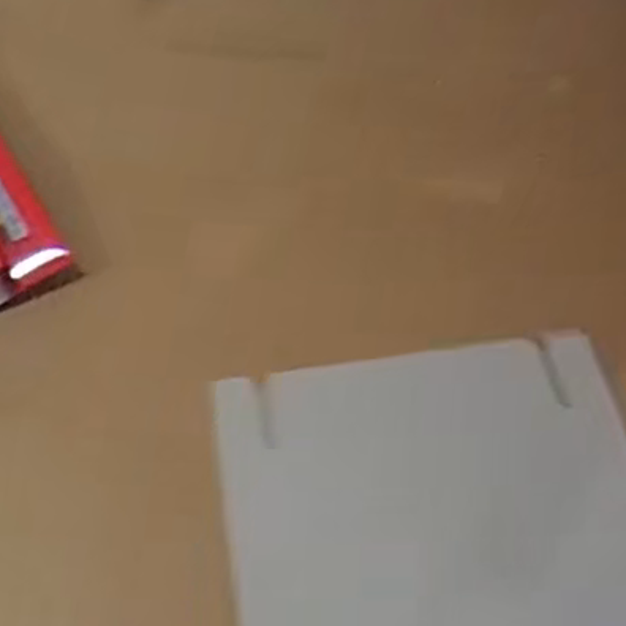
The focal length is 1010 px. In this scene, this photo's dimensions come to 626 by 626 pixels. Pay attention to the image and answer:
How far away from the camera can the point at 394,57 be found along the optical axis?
75.1 centimetres

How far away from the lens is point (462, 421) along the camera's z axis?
594mm

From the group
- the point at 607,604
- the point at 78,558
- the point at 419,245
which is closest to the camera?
the point at 607,604

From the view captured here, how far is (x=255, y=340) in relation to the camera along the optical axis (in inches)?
24.63

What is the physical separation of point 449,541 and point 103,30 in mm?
468

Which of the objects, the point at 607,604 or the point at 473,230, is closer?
the point at 607,604

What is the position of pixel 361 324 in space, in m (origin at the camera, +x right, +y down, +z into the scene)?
(0.031, 0.007, 0.640)

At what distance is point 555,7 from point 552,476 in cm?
38.4

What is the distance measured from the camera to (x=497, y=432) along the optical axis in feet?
1.922

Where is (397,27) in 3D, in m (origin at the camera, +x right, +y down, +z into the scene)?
(0.066, -0.221, 0.770)

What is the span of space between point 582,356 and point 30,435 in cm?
33.9

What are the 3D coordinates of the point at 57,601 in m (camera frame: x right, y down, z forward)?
(-0.151, 0.170, 0.603)

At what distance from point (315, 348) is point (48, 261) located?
179 mm

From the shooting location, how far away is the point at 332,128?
71.7 centimetres

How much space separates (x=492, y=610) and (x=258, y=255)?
0.262 metres

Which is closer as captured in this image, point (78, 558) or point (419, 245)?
point (78, 558)

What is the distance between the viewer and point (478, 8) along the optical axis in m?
0.774

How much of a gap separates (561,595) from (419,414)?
0.412 ft

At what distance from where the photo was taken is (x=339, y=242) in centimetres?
66.8

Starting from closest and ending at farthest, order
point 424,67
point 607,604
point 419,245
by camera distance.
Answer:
point 607,604 < point 419,245 < point 424,67

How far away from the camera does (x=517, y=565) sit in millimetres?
564

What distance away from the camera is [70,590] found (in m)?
0.601

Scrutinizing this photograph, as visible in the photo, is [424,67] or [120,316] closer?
[120,316]
